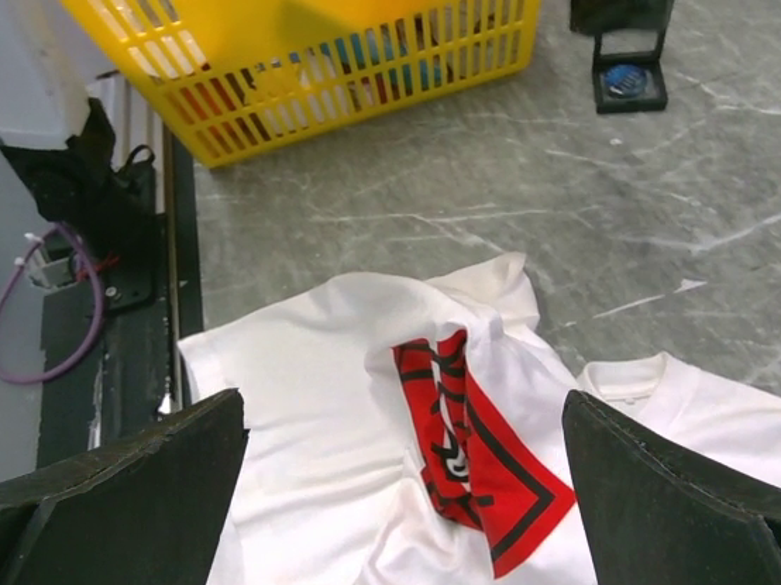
(1) Looking at the image, is the garment near x=341, y=423 situated on the gripper's left or right?
Solution: left
(2) how far in front of the tool tip is the garment near x=341, y=423, along the approach
Answer in cm. Digits only.
Solution: 14.8
